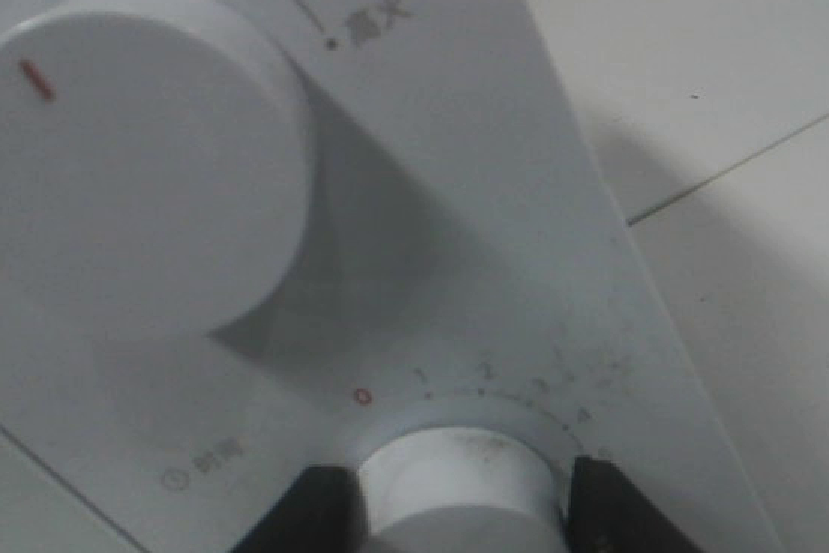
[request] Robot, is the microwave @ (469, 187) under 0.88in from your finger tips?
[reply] No
